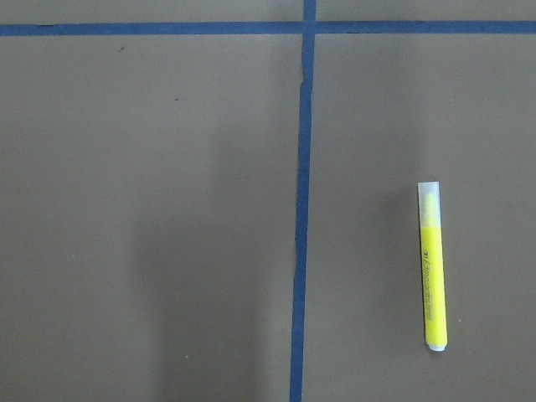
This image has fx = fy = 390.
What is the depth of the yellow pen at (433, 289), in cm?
30.9
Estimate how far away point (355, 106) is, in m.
0.318
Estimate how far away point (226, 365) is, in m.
0.329
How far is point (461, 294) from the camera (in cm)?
31.3
